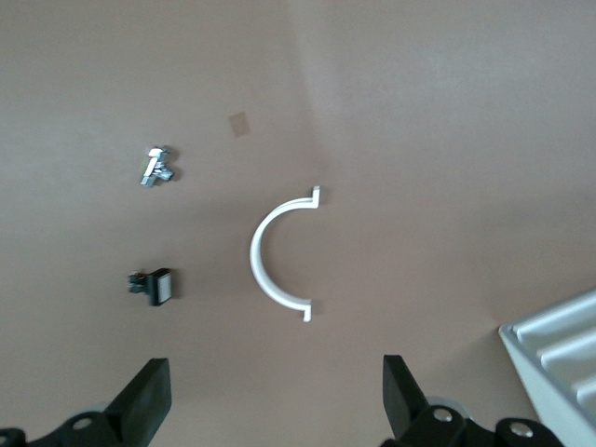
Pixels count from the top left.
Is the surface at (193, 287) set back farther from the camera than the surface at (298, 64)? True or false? true
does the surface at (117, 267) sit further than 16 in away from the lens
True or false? true
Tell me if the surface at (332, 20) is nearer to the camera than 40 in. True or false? true
